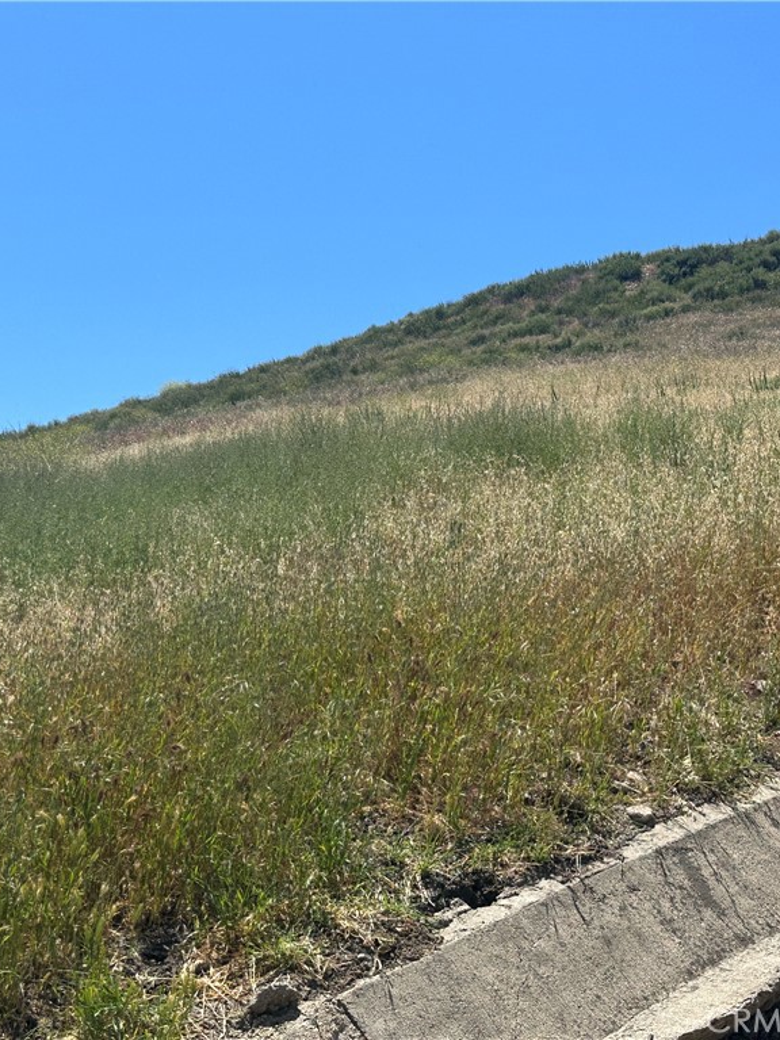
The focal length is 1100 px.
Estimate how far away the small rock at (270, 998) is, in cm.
320.3
